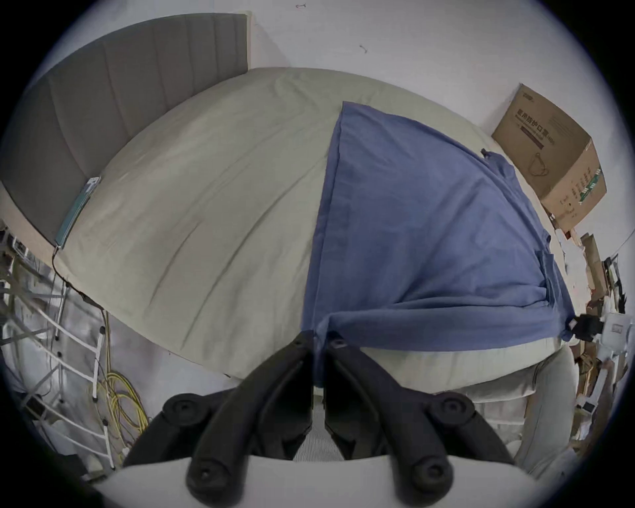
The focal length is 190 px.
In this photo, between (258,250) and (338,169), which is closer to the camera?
(258,250)

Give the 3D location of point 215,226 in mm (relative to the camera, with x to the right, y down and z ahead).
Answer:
(-96, -27, 159)

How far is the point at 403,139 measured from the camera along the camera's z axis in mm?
268

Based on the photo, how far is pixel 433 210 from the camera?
0.20 metres

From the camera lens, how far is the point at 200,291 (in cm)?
13.2

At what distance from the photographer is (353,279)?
15.4cm

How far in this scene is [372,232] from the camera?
0.18 metres

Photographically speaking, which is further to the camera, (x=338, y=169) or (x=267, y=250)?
(x=338, y=169)

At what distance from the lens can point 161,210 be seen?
6.33 inches

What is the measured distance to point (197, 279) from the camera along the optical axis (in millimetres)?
136

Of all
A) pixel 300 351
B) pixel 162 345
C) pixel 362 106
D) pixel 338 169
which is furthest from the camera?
pixel 362 106

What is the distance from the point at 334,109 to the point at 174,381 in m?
0.48

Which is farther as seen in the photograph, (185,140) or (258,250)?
(185,140)

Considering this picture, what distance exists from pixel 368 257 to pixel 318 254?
0.04 metres

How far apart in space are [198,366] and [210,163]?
23.0 cm

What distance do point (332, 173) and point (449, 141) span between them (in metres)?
0.33

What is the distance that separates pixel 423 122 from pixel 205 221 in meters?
0.56

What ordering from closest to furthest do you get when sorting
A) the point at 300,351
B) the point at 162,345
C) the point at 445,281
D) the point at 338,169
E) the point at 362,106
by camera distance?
the point at 300,351 → the point at 162,345 → the point at 445,281 → the point at 338,169 → the point at 362,106

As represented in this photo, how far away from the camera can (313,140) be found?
241 mm

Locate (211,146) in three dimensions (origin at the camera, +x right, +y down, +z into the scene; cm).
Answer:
(-15.8, -16.0, 22.0)

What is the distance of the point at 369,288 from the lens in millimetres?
152

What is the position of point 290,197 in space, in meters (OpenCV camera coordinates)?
(-0.027, -0.057, 0.183)

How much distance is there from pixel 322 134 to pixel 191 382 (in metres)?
0.34
